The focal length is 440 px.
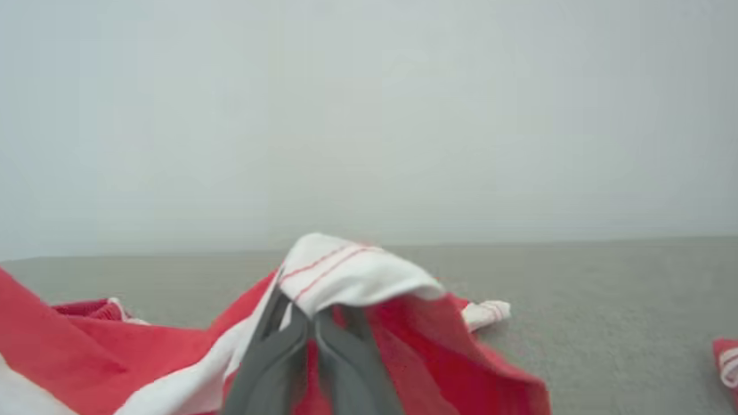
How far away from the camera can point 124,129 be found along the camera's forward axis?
1.987 ft

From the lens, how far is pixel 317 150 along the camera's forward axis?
1.902 ft

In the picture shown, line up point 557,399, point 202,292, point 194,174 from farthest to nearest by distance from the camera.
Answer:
1. point 194,174
2. point 202,292
3. point 557,399

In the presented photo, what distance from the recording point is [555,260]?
1.249 feet

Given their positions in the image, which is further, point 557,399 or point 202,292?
point 202,292

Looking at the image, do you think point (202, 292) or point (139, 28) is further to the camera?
point (139, 28)

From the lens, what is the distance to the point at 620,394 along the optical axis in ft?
0.789

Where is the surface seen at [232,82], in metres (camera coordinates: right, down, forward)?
(-0.178, -0.160, 0.560)

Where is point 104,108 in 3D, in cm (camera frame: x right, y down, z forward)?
(-37.9, -14.4, 59.7)

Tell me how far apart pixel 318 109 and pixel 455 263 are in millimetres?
280

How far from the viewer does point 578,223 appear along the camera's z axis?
0.571m

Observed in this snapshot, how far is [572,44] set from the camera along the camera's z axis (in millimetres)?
498

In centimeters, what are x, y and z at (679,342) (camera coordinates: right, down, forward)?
(19.1, 8.3, 27.5)

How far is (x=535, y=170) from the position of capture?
55.4 centimetres

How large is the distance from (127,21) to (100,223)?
324 mm

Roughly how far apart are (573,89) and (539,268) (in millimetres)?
244

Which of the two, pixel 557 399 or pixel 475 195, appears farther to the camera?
pixel 475 195

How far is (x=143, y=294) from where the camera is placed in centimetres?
39.2

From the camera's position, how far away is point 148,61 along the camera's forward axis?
563 millimetres

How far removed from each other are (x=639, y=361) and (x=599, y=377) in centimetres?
3.0

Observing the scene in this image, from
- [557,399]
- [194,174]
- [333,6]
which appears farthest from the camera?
[194,174]

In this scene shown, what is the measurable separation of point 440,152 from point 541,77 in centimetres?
13.4

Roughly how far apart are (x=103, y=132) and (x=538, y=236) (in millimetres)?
626
